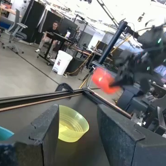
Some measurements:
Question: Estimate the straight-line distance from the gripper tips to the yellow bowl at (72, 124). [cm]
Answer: It measures 36.6 centimeters.

